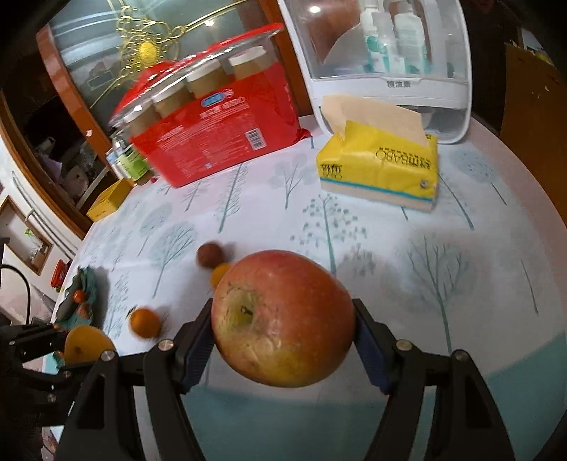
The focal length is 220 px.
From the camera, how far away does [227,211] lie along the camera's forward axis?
0.955ft

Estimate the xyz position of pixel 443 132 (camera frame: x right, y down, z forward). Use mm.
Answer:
(247, -175, 237)

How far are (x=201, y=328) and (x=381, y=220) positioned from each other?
19.2 cm

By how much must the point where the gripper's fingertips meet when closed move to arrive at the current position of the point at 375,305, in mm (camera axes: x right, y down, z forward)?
(73, 14, 32)

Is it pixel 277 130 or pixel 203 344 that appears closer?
pixel 203 344

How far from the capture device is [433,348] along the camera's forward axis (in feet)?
0.403

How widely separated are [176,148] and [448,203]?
40.5cm

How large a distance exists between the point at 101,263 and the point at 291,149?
18.02 inches

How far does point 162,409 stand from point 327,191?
10.08 inches

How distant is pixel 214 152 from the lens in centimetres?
33.4

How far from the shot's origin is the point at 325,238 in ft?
0.706

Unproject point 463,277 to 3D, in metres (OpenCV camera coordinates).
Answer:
(0.160, 0.029, 0.143)

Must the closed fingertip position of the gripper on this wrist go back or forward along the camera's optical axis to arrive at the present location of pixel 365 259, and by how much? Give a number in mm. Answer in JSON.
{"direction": "forward", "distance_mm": 59}

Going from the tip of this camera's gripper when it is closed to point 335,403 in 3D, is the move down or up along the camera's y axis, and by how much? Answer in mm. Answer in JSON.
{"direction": "down", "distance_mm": 80}

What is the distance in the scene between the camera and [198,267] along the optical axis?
245 millimetres

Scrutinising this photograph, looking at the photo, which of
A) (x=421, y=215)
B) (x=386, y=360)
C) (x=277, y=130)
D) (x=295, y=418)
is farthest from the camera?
(x=277, y=130)

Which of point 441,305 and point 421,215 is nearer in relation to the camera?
point 441,305

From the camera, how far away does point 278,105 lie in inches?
11.23

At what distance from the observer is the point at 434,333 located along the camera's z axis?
12.9 cm

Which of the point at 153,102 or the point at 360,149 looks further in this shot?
the point at 153,102

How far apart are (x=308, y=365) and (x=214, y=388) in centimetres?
14.1

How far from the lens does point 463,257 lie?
152mm

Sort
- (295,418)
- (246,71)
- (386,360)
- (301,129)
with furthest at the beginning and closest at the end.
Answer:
1. (301,129)
2. (246,71)
3. (295,418)
4. (386,360)

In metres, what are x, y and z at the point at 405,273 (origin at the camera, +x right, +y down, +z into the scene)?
(0.105, 0.026, 0.167)

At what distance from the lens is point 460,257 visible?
0.154m

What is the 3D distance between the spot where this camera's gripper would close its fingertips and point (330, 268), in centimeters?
7.8

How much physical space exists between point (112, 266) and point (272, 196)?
13.19 inches
